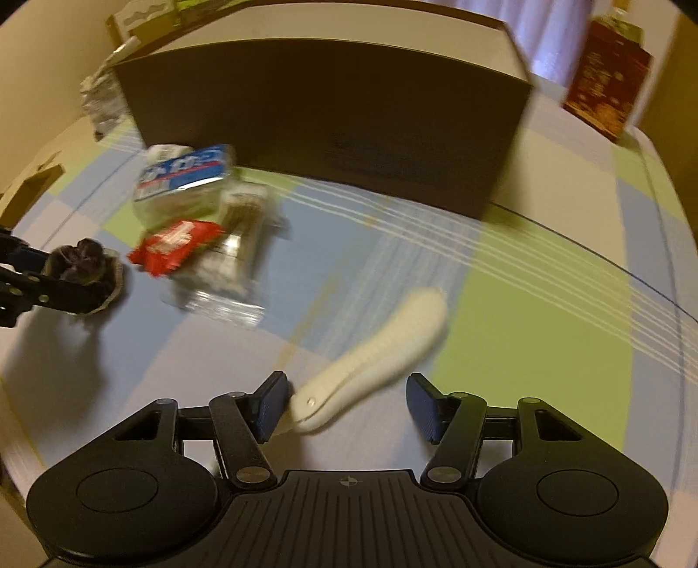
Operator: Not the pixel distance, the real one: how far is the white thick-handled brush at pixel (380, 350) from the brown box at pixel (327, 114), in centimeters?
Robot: About 15.6 cm.
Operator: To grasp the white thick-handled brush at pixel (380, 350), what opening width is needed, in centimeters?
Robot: About 2.4 cm.
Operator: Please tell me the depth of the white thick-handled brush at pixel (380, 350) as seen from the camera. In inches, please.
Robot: About 5.8 in.
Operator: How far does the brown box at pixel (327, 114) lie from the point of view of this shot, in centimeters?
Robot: About 19.2 cm.
